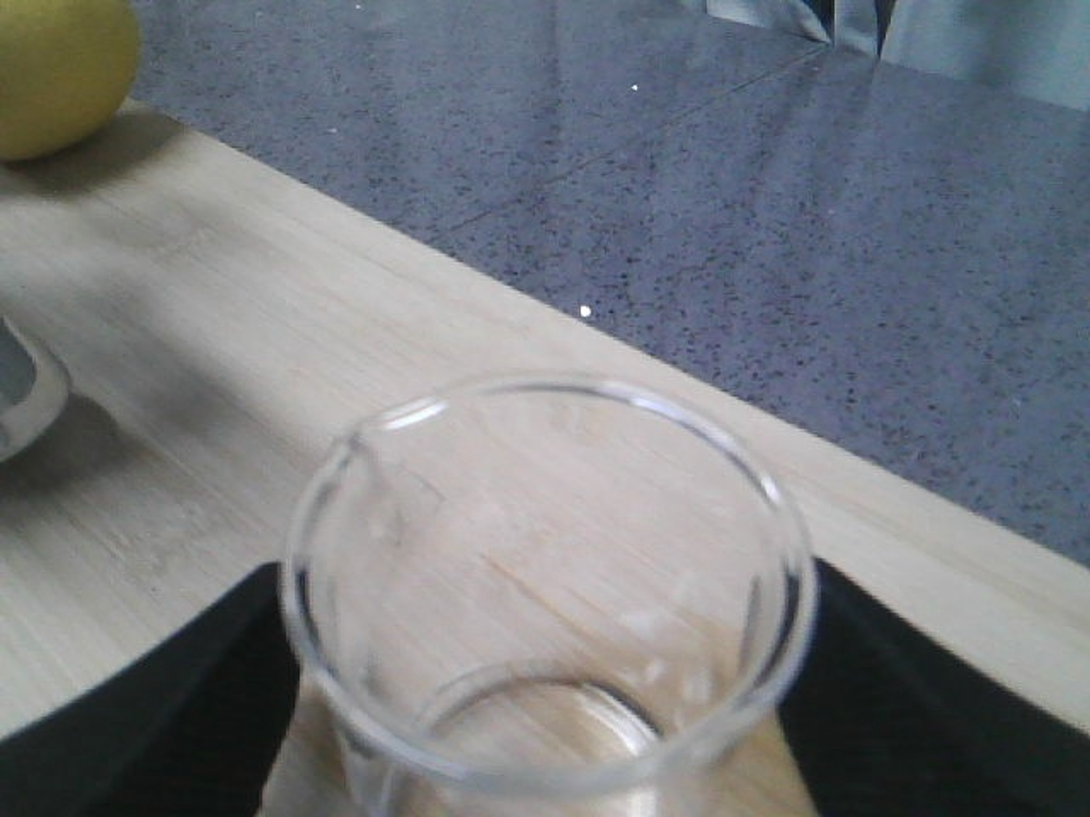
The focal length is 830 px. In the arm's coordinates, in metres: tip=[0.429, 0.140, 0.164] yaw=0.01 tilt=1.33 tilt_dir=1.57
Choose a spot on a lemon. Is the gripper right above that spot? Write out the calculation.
Lemon: pixel (70, 51)
Where the gripper would land: (552, 713)
Error right in the image ≈ -0.139 m
Error up in the image ≈ 0.186 m
Image right, in the arm's axes = (cos(yaw), sin(yaw)) = (cos(0.01), sin(0.01)) = (1.000, 0.010)
Image up, in the arm's axes = (-sin(yaw), cos(yaw)) = (-0.010, 1.000)
Move = error right * image right + error up * image up = -0.139 * (1.000, 0.010) + 0.186 * (-0.010, 1.000) = (-0.141, 0.185) m
Target = tip + move = (0.429, 0.140) + (-0.141, 0.185) = (0.288, 0.325) m
Distance to move = sqrt((-0.141)^2 + 0.185^2) = 0.233 m
Lined up (within 0.02 m)? 0.233 >= 0.02, so no
